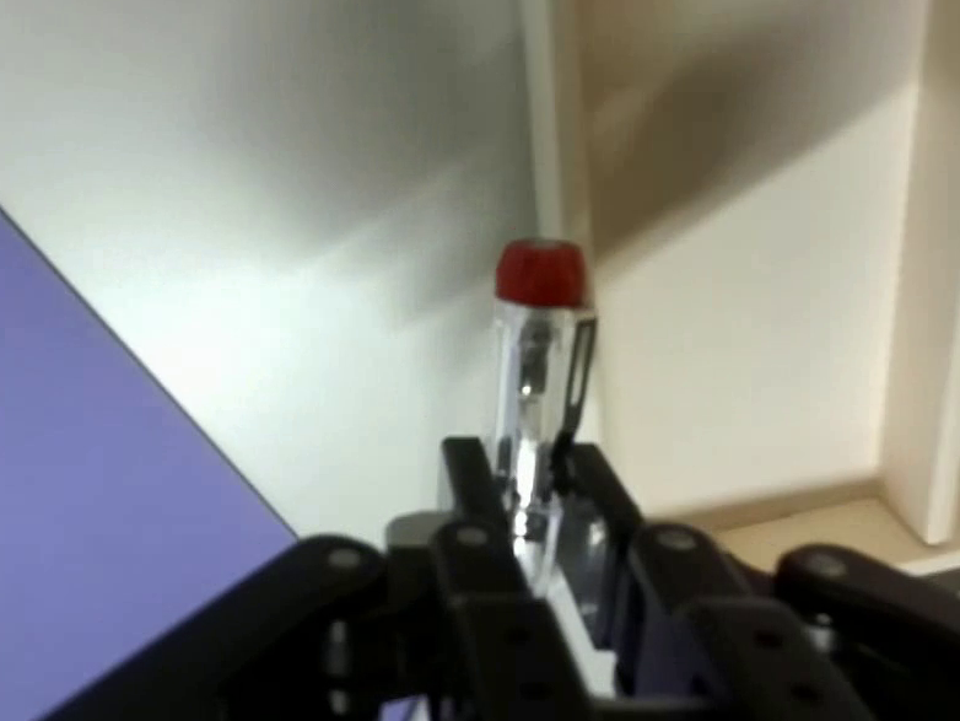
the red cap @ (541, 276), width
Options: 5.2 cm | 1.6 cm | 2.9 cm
1.6 cm
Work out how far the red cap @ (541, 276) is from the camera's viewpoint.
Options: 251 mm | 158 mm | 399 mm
158 mm
